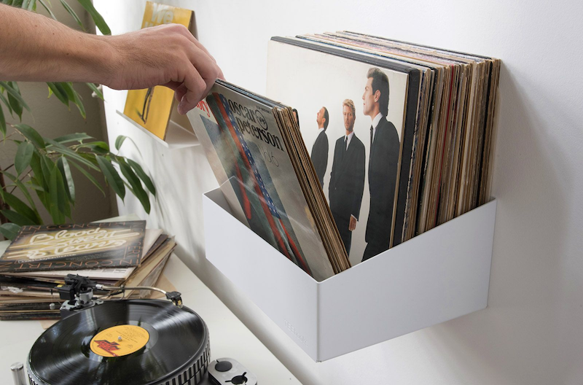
the white wall-mounted record holder seen at <362, 287> longest visible dimension (metres) = 0.358
the album cover with three men in suits seen at <347, 132> z-depth (metres) = 1.109
